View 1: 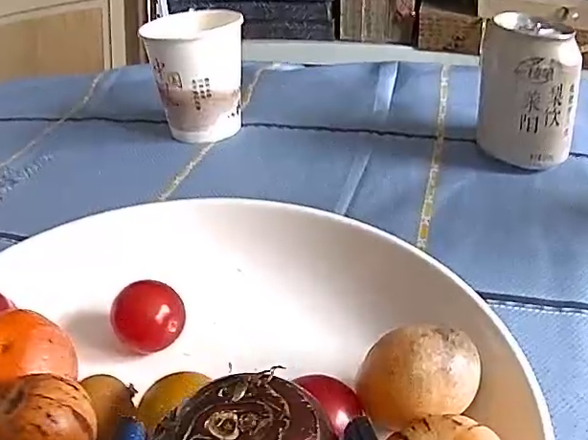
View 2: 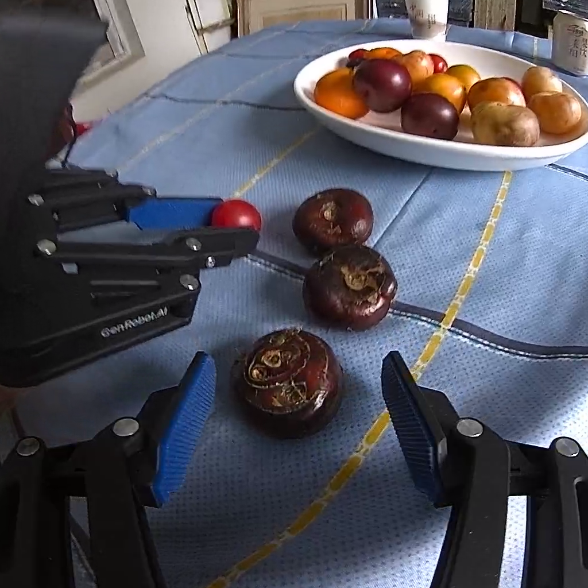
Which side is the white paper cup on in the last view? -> right
